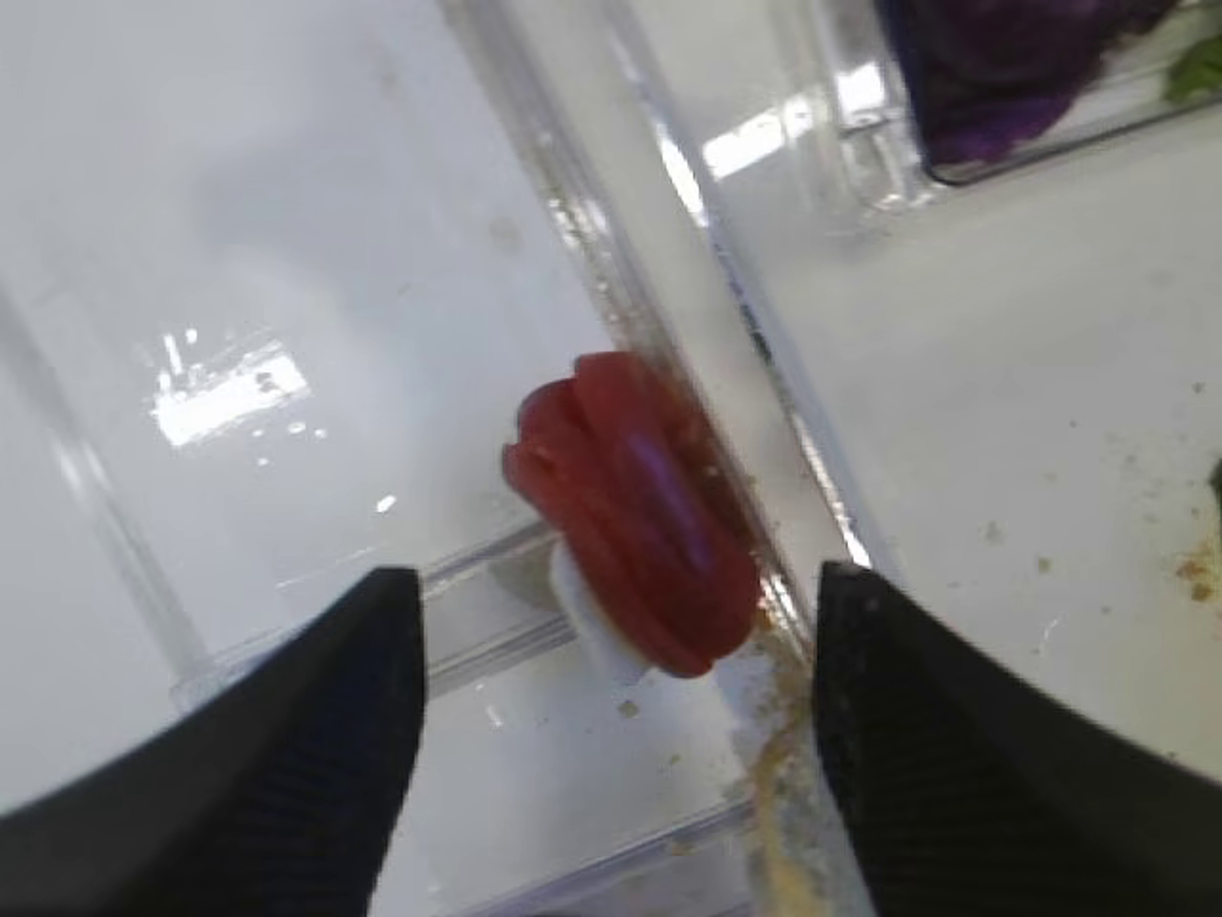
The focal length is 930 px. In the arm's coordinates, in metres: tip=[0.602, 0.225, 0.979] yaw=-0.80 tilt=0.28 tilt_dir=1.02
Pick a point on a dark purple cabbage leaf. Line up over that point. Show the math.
Dark purple cabbage leaf: pixel (995, 67)
Going straight down, the gripper lands at: (643, 495)
Gap right in the image ≈ 0.087 m
Gap up in the image ≈ 0.101 m
Image right, in the arm's axes = (cos(yaw), sin(yaw)) = (cos(-0.80), sin(-0.80)) = (0.697, -0.717)
Image up, in the arm's axes = (-sin(yaw), cos(yaw)) = (0.717, 0.697)
Move = gap right × image right + gap up × image up = 0.087 × (0.697, -0.717) + 0.101 × (0.717, 0.697) = (0.133, 0.008) m
Target = tip + move = (0.602, 0.225) + (0.133, 0.008) = (0.735, 0.233) m
Length of the move = √(0.133² + 0.008²) = 0.133 m
Lined up before the move (within 0.02 m)? 0.133 ≥ 0.02, so no
